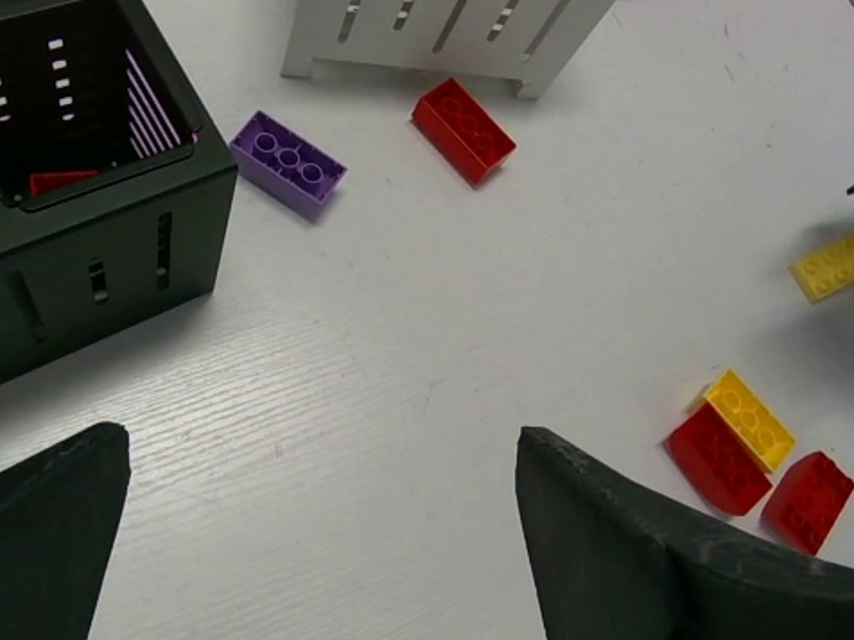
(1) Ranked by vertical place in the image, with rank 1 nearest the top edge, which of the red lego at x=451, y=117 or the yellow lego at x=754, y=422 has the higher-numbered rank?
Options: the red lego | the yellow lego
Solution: the yellow lego
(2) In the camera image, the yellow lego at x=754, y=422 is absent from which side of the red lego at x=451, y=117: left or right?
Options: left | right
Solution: left
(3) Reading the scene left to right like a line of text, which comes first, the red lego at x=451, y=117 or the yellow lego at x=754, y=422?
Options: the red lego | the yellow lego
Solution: the red lego
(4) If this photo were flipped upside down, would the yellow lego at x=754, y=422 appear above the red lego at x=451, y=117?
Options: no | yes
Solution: yes
